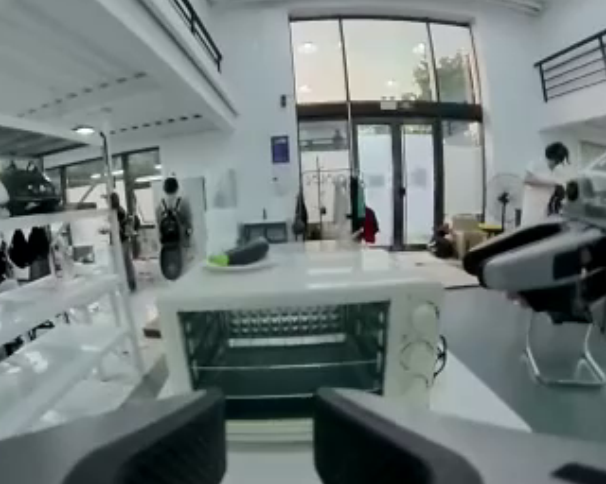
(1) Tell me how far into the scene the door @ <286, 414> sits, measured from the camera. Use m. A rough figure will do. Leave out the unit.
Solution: 0.4
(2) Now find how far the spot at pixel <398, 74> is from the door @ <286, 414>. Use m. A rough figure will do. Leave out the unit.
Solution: 5.7
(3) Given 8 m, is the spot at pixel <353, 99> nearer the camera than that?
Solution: yes
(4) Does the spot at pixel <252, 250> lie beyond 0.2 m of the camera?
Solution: yes
